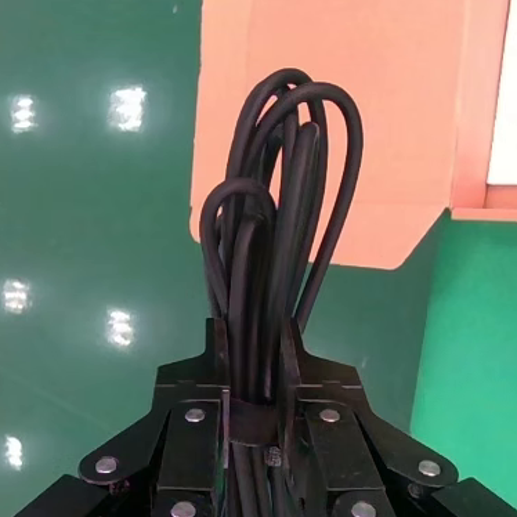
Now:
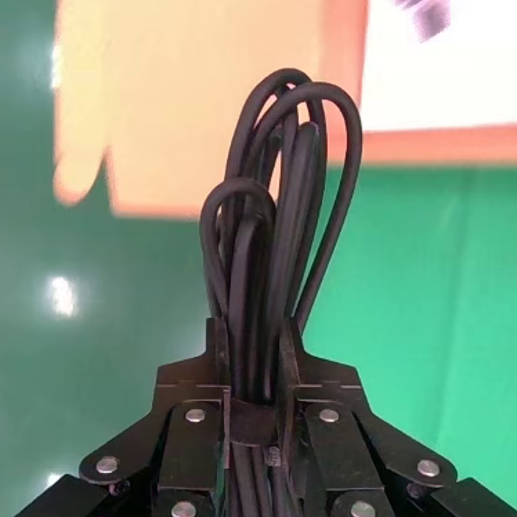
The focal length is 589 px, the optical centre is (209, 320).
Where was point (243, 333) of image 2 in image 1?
on the gripper
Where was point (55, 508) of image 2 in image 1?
on the gripper
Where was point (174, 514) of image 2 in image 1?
on the gripper
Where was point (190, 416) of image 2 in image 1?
on the gripper
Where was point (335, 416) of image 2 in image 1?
on the gripper
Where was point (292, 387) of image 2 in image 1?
on the gripper
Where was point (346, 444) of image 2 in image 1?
on the gripper
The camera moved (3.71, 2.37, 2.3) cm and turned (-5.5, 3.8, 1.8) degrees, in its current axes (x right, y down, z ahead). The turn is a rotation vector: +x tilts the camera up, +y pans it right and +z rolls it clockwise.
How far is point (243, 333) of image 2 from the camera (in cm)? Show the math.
In image 1: it moves with the camera, so can't triangulate
Estimated depth ≈ 15.5 cm
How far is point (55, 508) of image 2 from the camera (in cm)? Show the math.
In image 1: it moves with the camera, so can't triangulate
Estimated depth ≈ 9.5 cm
